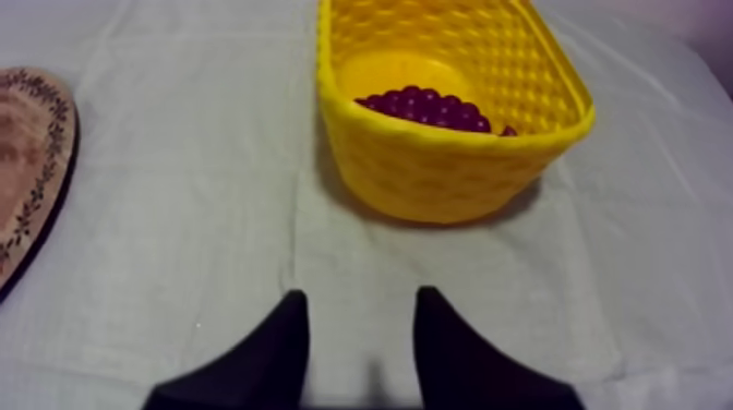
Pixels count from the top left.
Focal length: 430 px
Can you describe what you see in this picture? A yellow woven-look basket holding a bunch of dark purple grapes sits on a pale cloth, with part of a brown rounded item with a leafy border at the left edge and two dark gripper fingers at the bottom.
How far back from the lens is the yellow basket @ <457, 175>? 0.236 metres
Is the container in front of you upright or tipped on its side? The container is standing upright.
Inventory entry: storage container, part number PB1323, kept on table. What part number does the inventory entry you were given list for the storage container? The part number listed is PB1323.
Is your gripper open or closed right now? My gripper is open.
